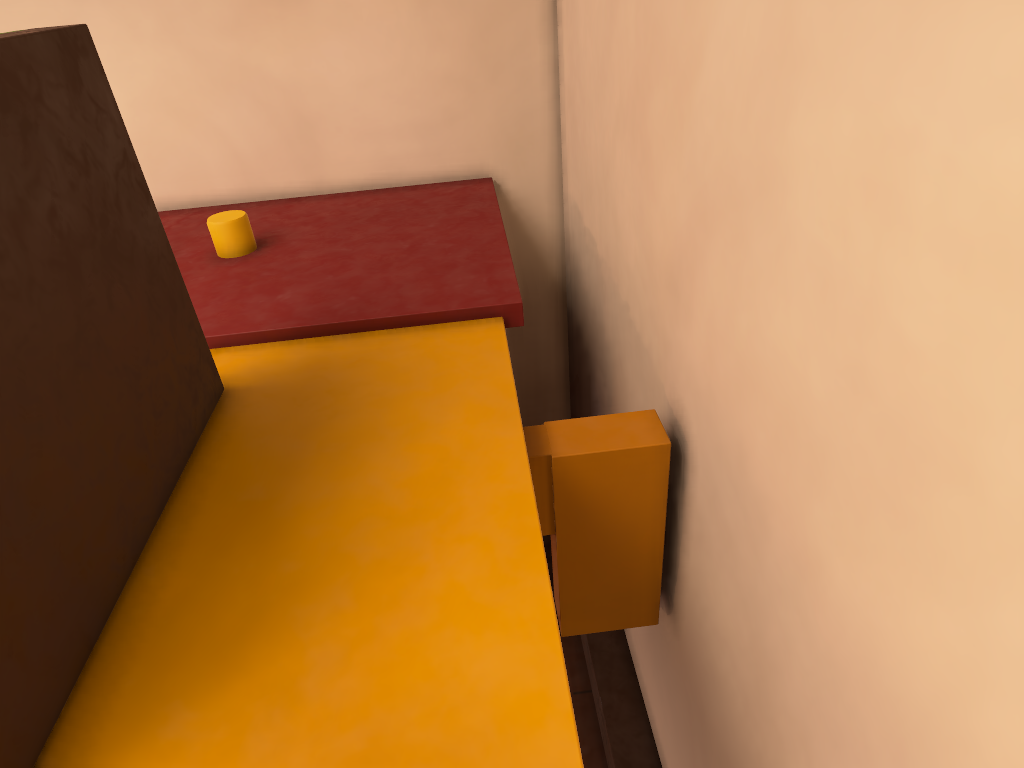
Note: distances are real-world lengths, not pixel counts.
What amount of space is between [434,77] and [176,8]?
0.499m

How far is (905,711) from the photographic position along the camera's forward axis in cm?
38.7

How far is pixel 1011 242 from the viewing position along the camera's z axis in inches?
10.73

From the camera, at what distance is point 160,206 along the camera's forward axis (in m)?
1.447

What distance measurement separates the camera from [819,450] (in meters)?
0.454

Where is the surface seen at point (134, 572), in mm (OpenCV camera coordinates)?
(-335, 167, 583)

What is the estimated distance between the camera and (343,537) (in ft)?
1.967

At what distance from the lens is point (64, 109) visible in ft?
1.839

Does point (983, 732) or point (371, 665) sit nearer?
point (983, 732)

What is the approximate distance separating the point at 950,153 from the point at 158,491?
26.73 inches

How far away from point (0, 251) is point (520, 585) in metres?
0.457

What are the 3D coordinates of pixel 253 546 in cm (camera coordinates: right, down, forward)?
(-23.6, 14.8, 59.9)

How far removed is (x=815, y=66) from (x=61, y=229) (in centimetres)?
57.6

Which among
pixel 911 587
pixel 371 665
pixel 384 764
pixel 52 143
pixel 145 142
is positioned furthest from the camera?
pixel 145 142

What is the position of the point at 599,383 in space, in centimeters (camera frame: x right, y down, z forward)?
(17.6, -0.1, 131.8)

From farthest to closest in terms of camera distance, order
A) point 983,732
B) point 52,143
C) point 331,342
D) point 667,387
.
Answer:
point 331,342
point 667,387
point 52,143
point 983,732

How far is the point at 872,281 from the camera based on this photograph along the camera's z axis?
371 millimetres

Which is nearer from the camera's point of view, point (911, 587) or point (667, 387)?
point (911, 587)

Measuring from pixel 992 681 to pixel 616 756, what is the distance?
978mm

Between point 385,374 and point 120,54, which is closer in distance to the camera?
point 385,374

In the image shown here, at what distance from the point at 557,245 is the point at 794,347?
1154 millimetres

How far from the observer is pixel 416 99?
1378 millimetres

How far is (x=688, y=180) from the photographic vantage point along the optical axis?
0.657 m
